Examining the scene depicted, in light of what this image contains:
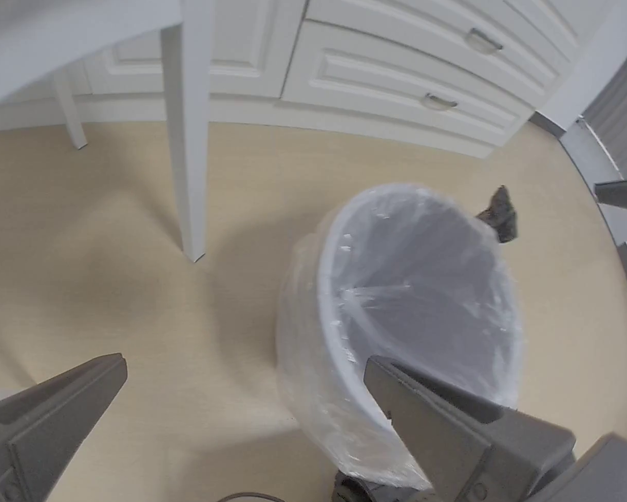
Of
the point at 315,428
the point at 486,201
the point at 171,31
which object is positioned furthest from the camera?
the point at 486,201

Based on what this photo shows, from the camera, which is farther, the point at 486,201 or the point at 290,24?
the point at 486,201

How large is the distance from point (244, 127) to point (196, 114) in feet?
1.44

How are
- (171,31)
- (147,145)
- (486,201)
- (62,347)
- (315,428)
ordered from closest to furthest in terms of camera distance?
(171,31) < (315,428) < (62,347) < (147,145) < (486,201)

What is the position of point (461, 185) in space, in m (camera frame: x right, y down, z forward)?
(0.449, -0.182, 0.760)

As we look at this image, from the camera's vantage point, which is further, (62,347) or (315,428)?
(62,347)

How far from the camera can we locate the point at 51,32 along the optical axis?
0.156ft

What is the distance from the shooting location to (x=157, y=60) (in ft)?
1.17

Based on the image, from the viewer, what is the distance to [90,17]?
0.190 ft

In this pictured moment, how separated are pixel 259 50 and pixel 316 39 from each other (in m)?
0.11

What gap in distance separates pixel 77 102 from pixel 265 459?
29.23 inches

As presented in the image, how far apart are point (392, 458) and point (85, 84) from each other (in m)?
0.71

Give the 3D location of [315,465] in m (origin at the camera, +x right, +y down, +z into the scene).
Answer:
(0.020, 0.310, 0.336)

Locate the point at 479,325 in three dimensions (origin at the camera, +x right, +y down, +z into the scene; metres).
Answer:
(0.177, 0.078, 0.266)

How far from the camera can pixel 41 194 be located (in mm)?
322

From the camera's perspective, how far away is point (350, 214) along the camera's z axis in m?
0.22

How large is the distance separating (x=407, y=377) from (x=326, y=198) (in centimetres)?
49.0

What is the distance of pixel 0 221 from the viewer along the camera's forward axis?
0.27 m

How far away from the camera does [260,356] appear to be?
37.5 cm

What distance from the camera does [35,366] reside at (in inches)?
9.09

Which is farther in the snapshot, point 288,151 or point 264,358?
point 288,151

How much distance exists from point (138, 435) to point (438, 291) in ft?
1.38

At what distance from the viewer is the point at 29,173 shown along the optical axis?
0.32m
